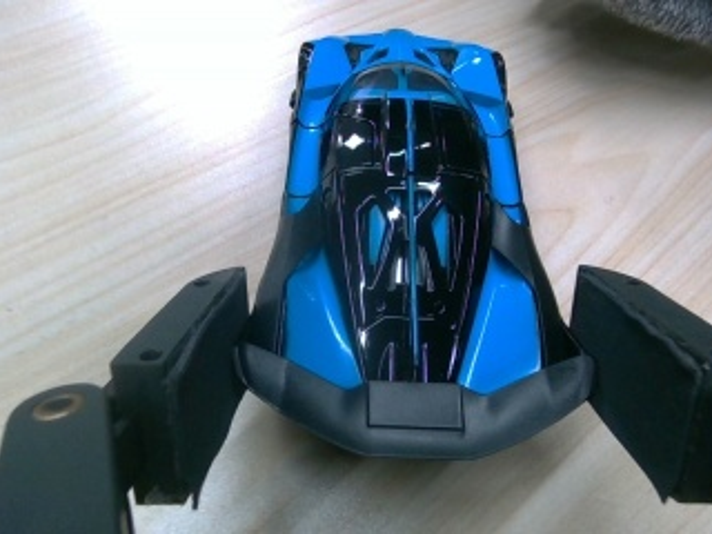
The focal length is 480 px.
Of pixel 372,208 and pixel 564,268, the one nearer the lens is pixel 372,208.
Judging by eye, pixel 414,348 is 3 inches from the camera.
The z-distance from the camera to pixel 290,452 is 5 inches.
Pixel 30,38 has a depth from the camera of 8 inches.
Of the two, pixel 577,501 and pixel 555,245, the one nearest the camera is pixel 577,501.
